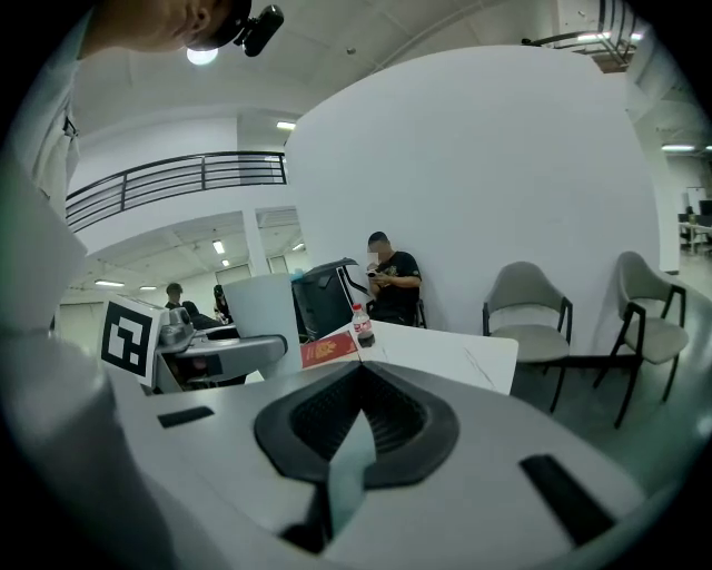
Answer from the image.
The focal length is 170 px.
**Camera-wise, the cup located at (x=264, y=312) or the spot at pixel (x=338, y=228), which is closer?**
The cup located at (x=264, y=312) is closer to the camera.

**What's the camera depth reading for the spot at pixel (x=443, y=264)?**
That's 1.24 meters.

**the depth at the spot at pixel (x=379, y=311)?**
Its depth is about 1.26 meters.

**From the camera, how far is the spot at pixel (x=382, y=169)?**
Estimated at 1.36 meters.

**Is the spot at pixel (x=233, y=246) or the spot at pixel (x=434, y=170) the nearer one?**
That would be the spot at pixel (x=434, y=170).

**What distance separates the spot at pixel (x=290, y=192) from the camera?**
Its depth is about 2.76 meters.

